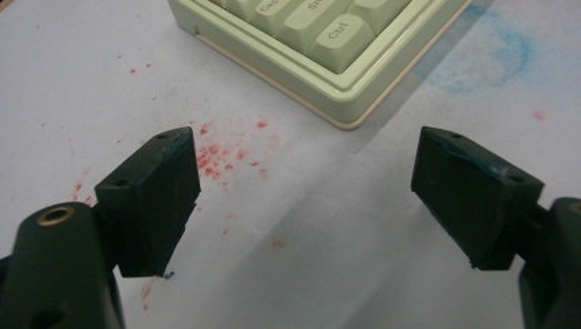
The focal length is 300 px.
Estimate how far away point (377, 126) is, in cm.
12.7
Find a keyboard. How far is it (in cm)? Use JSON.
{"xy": [333, 51], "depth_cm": 11.3}
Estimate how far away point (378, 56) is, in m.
0.116
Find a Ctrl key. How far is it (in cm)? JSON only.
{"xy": [345, 37], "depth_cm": 11.4}
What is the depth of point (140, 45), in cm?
20.3
